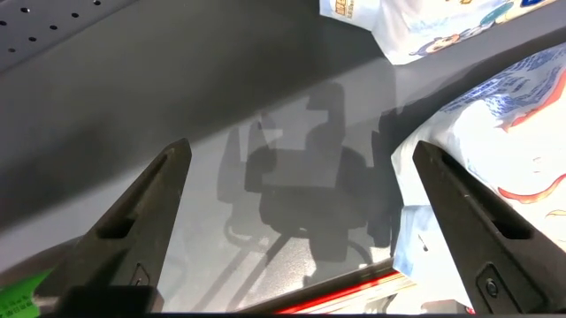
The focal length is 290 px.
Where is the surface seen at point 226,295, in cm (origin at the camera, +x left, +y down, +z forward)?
(4.4, 9.7, 21.4)

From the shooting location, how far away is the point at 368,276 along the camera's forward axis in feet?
0.658

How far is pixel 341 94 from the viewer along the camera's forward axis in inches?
8.88

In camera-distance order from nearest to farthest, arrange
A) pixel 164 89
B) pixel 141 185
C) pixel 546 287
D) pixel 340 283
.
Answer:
1. pixel 546 287
2. pixel 141 185
3. pixel 340 283
4. pixel 164 89

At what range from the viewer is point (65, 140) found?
27.7cm

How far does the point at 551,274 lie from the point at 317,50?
20.7 centimetres

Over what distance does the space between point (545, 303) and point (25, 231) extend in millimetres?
366

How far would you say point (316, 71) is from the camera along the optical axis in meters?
0.233

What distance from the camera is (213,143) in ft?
0.788

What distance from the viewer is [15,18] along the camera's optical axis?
26.0 cm

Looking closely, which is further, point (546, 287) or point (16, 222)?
point (16, 222)

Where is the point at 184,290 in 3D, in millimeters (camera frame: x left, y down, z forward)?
(78, 96, 221)

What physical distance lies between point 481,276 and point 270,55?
0.696 feet

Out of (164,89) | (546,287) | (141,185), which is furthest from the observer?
(164,89)

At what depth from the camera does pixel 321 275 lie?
206 mm

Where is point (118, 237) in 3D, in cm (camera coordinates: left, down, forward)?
(4.9, 2.1, 8.4)

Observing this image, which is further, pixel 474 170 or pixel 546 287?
pixel 474 170

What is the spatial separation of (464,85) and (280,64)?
13.7cm

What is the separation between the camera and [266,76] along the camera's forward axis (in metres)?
0.241

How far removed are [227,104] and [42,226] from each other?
0.207 metres

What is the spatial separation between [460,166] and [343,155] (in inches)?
4.47

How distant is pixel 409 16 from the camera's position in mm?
172
